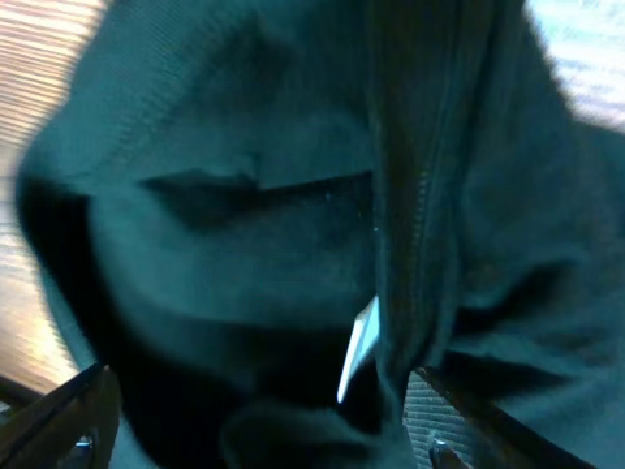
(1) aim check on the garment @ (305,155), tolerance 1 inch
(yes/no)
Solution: no
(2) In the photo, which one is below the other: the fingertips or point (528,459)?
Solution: point (528,459)
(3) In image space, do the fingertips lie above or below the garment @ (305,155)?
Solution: below
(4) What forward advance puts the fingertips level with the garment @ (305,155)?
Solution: 3.6 centimetres
